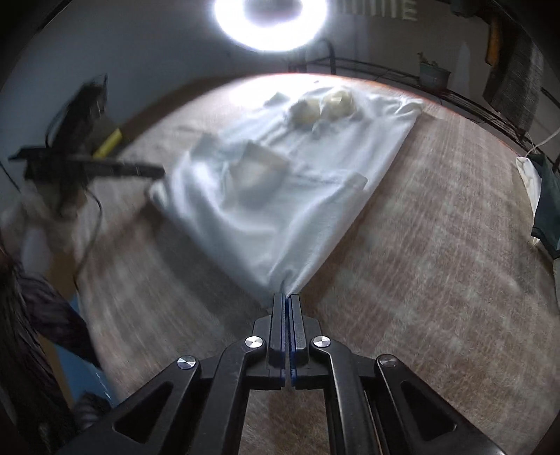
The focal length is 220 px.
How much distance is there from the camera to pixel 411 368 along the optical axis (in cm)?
9.8

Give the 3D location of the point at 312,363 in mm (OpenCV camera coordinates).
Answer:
(11, 45, 71)

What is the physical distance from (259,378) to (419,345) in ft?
0.342

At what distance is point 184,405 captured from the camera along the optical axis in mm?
46

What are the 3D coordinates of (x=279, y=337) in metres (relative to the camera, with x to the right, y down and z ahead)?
(-0.001, 0.039, 0.083)

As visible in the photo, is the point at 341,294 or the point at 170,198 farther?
the point at 170,198

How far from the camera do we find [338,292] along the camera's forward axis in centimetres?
13.4

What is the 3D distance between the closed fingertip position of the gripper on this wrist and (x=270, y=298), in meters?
0.009

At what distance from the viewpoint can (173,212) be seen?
0.587 ft

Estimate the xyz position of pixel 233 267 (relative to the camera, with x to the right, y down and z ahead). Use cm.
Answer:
(-3.4, 1.7, 14.4)

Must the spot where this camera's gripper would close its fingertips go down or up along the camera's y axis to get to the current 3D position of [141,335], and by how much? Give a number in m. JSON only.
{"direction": "down", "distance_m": 0.036}

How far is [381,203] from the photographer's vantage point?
166 mm

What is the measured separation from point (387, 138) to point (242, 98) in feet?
1.007

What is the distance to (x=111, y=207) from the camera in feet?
0.781

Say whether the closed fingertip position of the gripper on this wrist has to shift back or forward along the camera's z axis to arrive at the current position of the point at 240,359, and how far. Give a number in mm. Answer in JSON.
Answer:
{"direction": "back", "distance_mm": 62}

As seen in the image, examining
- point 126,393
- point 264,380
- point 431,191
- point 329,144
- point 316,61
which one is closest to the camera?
point 264,380

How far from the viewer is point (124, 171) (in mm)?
178

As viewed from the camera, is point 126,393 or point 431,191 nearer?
point 126,393

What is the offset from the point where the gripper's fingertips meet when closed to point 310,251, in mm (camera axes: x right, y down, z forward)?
(17, -31, 6)

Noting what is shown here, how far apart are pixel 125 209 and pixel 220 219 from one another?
171 mm

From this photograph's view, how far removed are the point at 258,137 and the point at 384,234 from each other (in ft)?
0.604

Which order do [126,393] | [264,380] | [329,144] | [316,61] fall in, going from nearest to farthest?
[264,380] → [126,393] → [329,144] → [316,61]

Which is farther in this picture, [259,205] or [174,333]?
[259,205]

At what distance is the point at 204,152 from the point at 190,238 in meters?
0.119

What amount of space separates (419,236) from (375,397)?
0.132 metres

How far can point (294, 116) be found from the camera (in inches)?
9.66

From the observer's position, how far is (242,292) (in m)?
0.145
